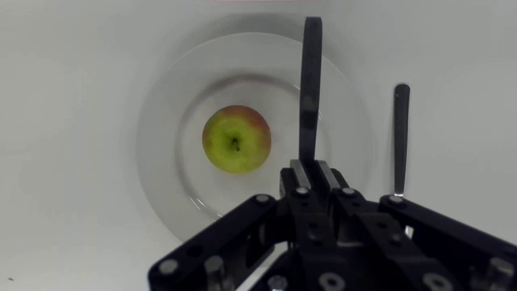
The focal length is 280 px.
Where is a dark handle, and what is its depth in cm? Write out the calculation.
Pixel: (310, 76)
Opposite edges: (306, 159), (313, 17)
Apparent size = sqrt((313 - 306)**2 + (159 - 17)**2) = 142 px
True size ~ 8.4 cm
Depth = focal length * true size / apparent size = 280 * 8.4 / 142 = 16.6 cm
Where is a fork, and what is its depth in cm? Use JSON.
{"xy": [400, 137], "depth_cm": 30.4}
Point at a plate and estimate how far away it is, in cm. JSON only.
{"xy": [161, 141], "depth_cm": 31.1}
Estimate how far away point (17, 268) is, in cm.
37.1
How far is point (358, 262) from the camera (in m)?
0.086
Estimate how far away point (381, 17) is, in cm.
29.6
